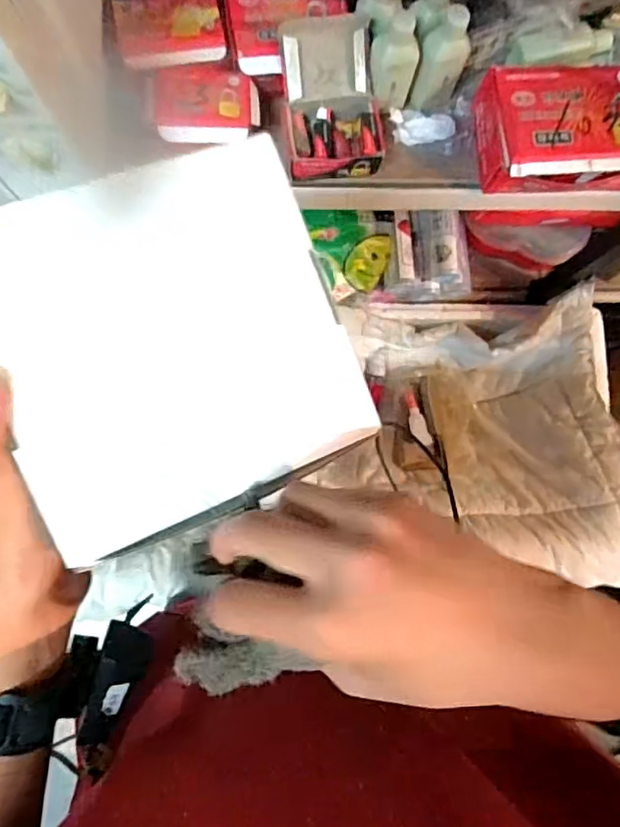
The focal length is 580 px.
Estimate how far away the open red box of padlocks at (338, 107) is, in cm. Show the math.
Edges: (322, 16), (338, 177)
Physical size ≈ 16.3 cm
Size in the image = √((338 − 322)² + (177 − 16)²) = 162 px
Depth = focal length × physical size ÷ size in the image = 580 × 16.3 ÷ 162 = 58.4 cm
